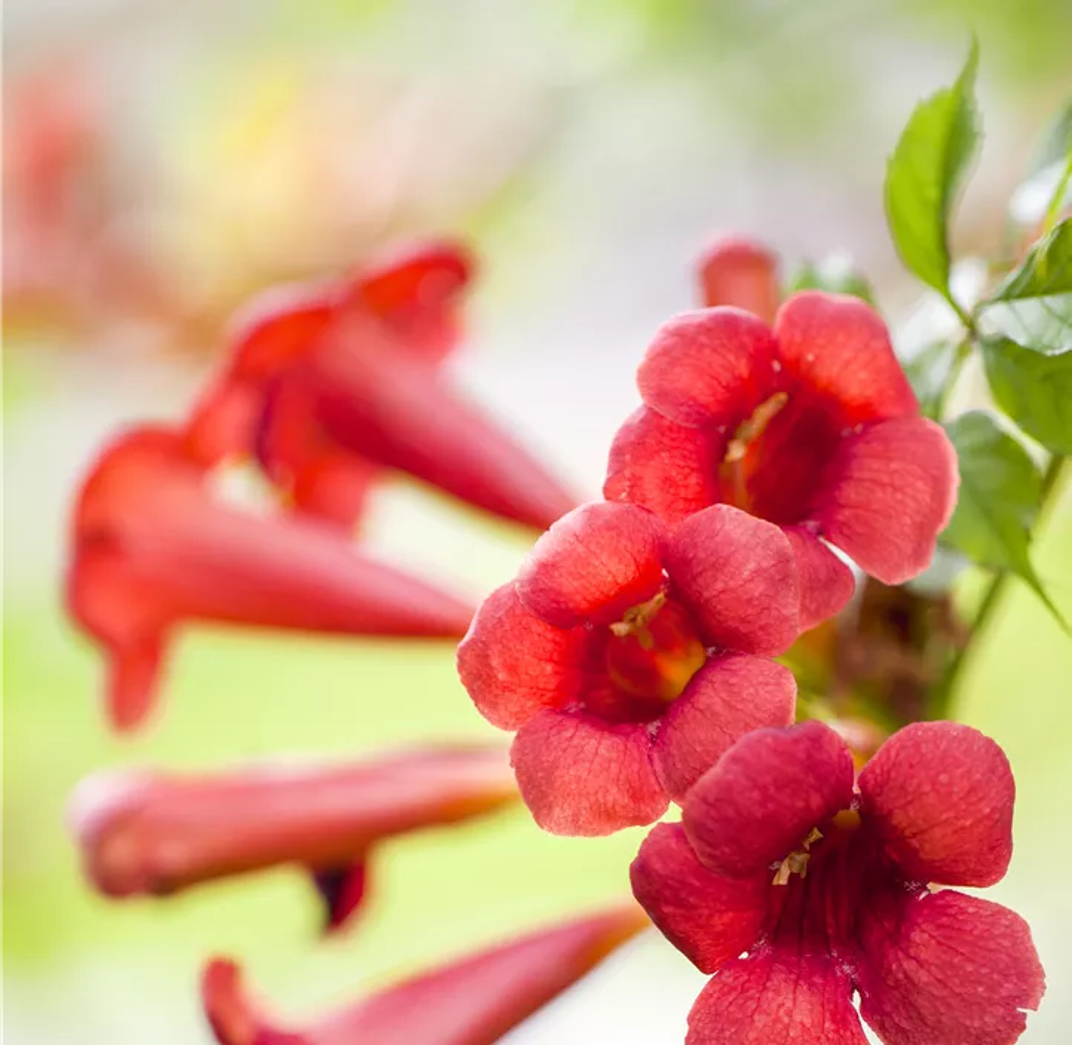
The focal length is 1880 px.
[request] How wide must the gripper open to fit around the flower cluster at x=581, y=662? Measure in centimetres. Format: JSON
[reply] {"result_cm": 11.4}
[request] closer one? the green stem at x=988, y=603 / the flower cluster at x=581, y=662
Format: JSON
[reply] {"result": "flower cluster"}
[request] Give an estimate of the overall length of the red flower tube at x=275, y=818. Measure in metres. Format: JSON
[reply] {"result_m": 0.069}
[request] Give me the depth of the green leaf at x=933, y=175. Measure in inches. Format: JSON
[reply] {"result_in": 9.3}
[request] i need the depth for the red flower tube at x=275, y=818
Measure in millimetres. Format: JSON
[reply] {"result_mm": 292}
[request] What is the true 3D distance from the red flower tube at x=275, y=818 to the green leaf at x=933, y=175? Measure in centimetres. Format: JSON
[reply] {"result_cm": 13.9}
